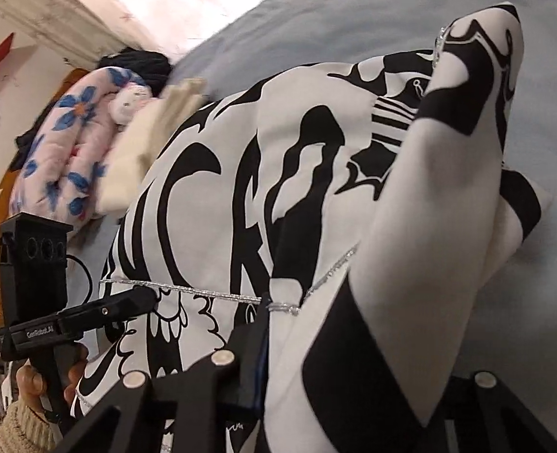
Looking through the camera, the spot at (526, 47) is about 0.193 m away.
The range from the camera to the spot at (292, 56) is 0.493 m.
The spot at (522, 302) has a depth from the camera of 0.131 m.
